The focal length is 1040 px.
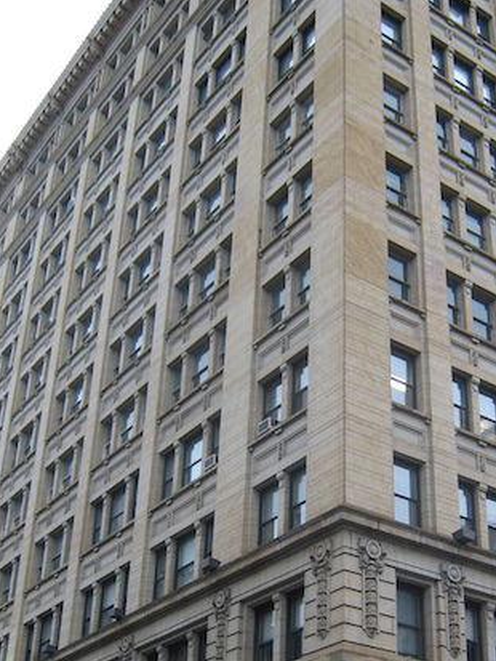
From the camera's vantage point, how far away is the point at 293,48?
42.3 metres

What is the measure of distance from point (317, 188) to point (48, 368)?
24650mm

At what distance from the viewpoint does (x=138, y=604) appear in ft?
122

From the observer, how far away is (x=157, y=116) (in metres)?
54.2

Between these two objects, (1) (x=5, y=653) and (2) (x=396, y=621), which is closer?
(2) (x=396, y=621)

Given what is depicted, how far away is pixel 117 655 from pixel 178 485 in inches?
256

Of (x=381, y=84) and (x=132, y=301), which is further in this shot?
(x=132, y=301)

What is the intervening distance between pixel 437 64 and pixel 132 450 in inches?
772

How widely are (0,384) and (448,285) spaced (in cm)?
3486

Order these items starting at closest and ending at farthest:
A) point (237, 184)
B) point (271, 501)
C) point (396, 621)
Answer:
point (396, 621)
point (271, 501)
point (237, 184)

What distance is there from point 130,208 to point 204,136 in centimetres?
695

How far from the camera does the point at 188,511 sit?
119 ft

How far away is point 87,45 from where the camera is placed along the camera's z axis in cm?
6648

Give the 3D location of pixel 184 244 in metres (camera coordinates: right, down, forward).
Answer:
(-2.66, -3.62, 45.10)

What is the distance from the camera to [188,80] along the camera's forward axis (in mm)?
51677

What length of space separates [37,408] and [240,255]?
20.8 m

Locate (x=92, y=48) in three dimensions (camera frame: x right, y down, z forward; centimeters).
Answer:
(-940, -1698, 6598)

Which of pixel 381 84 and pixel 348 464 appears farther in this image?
pixel 381 84

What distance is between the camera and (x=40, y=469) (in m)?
50.9

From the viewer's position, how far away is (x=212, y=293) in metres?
40.9

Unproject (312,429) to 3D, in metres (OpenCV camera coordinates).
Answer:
(1.90, 2.92, 30.43)

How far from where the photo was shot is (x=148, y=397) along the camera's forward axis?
42.8 m

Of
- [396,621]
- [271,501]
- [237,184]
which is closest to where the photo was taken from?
[396,621]
